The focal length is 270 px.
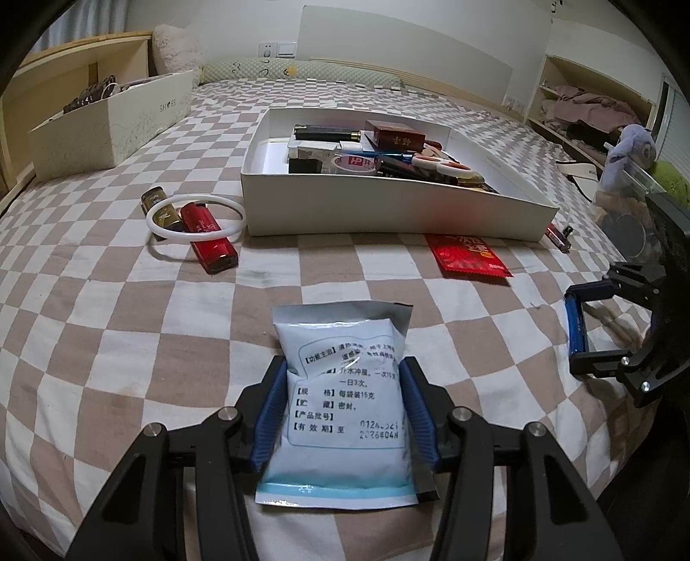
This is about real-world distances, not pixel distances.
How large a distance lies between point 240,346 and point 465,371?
0.113 m

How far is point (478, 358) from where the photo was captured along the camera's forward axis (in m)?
0.129

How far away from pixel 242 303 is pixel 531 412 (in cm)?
16.9

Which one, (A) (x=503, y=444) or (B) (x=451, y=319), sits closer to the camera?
(A) (x=503, y=444)

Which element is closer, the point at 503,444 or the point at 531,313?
the point at 503,444

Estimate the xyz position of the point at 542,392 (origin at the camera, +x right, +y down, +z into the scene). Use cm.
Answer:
(11.6, 5.6, 11.4)

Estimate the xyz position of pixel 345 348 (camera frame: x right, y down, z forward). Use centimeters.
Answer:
(0.1, 2.1, 10.5)

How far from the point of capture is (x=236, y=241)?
0.568 feet

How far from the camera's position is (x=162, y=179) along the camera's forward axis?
8.81 inches

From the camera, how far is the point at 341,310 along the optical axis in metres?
0.118

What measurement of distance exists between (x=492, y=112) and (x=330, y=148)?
1383 mm

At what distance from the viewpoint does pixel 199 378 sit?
0.336 ft

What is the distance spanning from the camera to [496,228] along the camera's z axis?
0.706 ft

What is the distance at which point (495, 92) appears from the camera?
3.240 feet

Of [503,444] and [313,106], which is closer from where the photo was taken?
[503,444]

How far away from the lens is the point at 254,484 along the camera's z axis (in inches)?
2.93

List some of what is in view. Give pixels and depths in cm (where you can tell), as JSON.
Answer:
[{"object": "pale blue sachet", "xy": [345, 389], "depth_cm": 9.4}, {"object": "white ring", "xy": [194, 218]}, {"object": "checked bedspread", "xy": [108, 311]}, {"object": "white tray", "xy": [388, 212], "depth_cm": 18.5}]

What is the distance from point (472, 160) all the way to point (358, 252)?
30.8 cm
